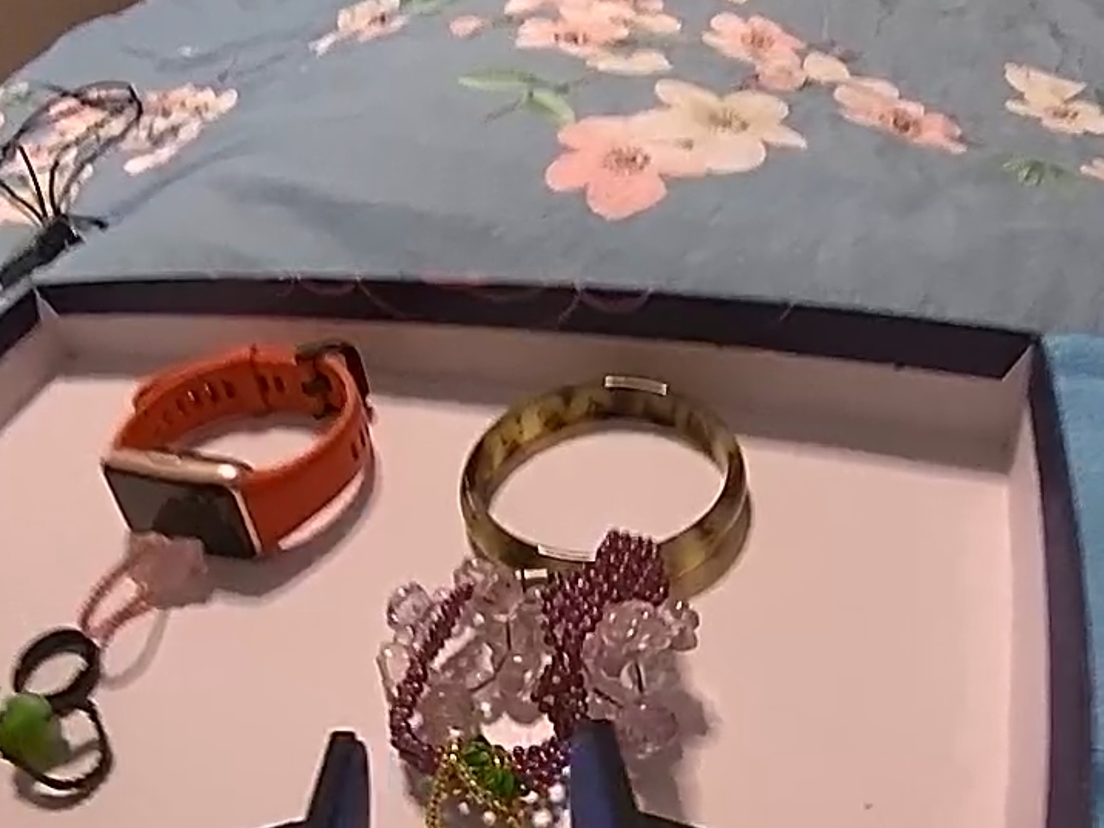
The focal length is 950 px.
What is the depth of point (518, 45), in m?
0.545
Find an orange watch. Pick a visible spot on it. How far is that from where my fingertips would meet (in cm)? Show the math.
Where the fingertips would meet: at (472, 788), depth ≈ 12.9 cm
Orange watch: at (232, 506), depth ≈ 20.1 cm
Ahead = object depth - fingertip depth = 20.1 - 12.9 = 7.2 cm
Right of the fingertips ≈ -5.1 cm
Down from the fingertips ≈ -4.1 cm
Total distance = √(ahead² + right² + down²) = √(7.2² + (-5.1)² + (-4.1)²) = 9.7 cm
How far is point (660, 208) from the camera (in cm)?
41.6
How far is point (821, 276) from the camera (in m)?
0.375
